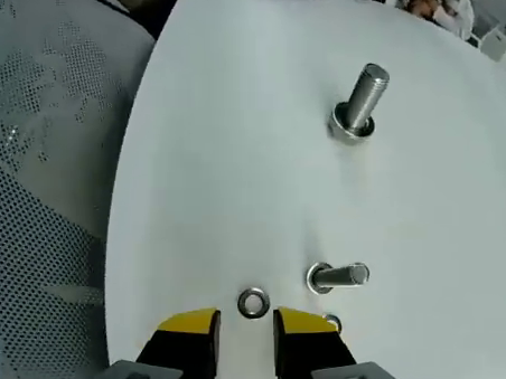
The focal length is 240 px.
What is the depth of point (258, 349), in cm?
12.5
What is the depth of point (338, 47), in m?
0.217
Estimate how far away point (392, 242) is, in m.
0.140
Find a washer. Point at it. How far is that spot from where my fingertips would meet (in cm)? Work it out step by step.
Where the fingertips would meet: pixel (252, 301), depth ≈ 12.8 cm
Washer: pixel (252, 302), depth ≈ 13.5 cm
Forward = object depth - fingertip depth = 13.5 - 12.8 = 0.7 cm
Right of the fingertips ≈ 0.1 cm
Down from the fingertips ≈ 0.4 cm
Straight-line distance = sqrt(forward^2 + right^2 + down^2) = sqrt(0.7^2 + 0.1^2 + 0.4^2) = 0.8 cm
